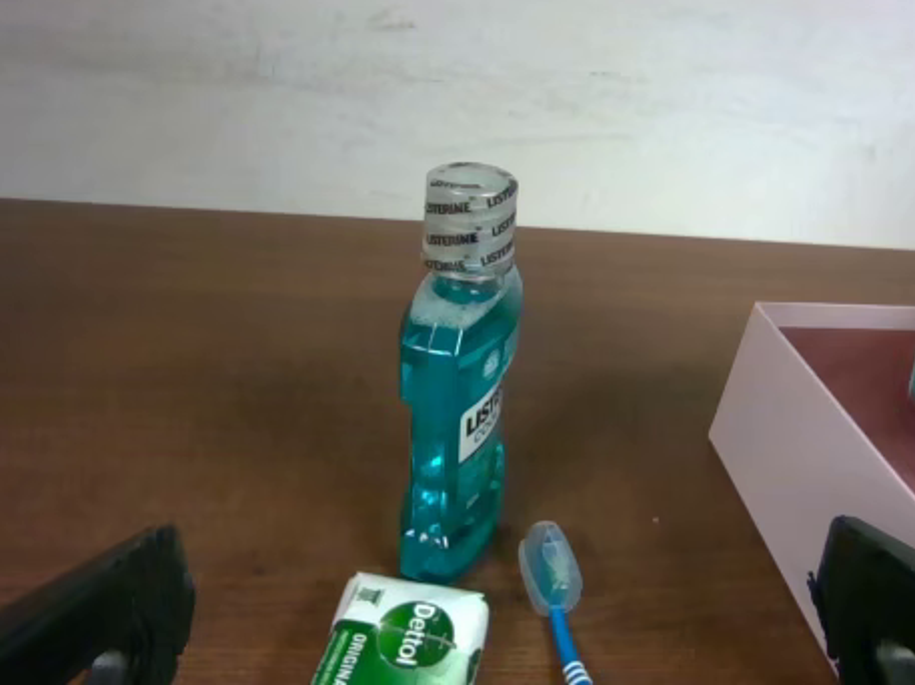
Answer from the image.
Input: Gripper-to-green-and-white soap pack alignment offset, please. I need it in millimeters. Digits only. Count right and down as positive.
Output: -36, 126
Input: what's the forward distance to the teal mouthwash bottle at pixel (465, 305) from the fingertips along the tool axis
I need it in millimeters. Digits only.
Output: 133
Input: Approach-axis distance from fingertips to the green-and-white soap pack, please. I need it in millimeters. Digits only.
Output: 89
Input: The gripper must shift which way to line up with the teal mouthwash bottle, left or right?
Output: left
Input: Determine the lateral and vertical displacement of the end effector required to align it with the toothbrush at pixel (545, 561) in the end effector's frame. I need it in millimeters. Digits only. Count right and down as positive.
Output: 15, 138
